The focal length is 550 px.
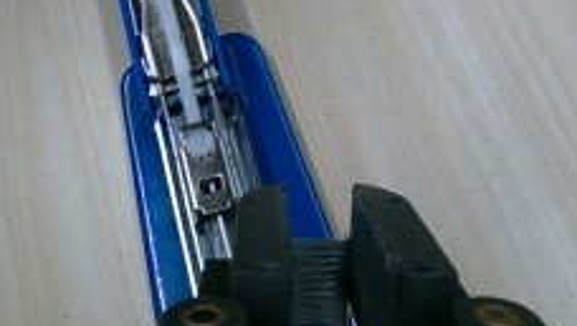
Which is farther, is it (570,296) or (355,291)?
(570,296)

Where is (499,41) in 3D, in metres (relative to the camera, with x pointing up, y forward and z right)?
(0.040, 0.185, 0.069)

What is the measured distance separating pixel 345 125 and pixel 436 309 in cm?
11.0

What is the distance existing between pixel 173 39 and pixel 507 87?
0.347ft

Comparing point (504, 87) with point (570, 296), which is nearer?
point (570, 296)

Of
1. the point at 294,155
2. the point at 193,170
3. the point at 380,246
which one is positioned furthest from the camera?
the point at 294,155

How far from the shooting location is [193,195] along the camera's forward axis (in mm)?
146

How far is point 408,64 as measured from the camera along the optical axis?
185 mm

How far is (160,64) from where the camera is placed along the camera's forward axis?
15.9 centimetres

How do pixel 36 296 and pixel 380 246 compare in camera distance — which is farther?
pixel 36 296

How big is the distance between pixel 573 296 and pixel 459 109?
65 millimetres

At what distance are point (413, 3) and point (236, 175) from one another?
0.091 metres

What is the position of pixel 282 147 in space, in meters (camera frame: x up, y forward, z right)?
(0.004, 0.170, -0.002)

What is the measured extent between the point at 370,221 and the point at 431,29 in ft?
0.385

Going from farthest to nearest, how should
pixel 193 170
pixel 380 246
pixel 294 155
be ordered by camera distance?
pixel 294 155
pixel 193 170
pixel 380 246

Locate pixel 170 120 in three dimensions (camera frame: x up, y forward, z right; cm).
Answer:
(1.2, 15.3, -3.3)

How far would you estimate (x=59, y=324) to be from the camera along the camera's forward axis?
6.57 inches

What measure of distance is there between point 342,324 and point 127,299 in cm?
9.0

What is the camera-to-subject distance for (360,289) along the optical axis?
9.2 cm

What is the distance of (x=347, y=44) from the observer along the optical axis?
18.9 cm

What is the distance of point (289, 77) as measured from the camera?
187mm

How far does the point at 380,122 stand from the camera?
18.0 centimetres

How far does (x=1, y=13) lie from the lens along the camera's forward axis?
0.204 m
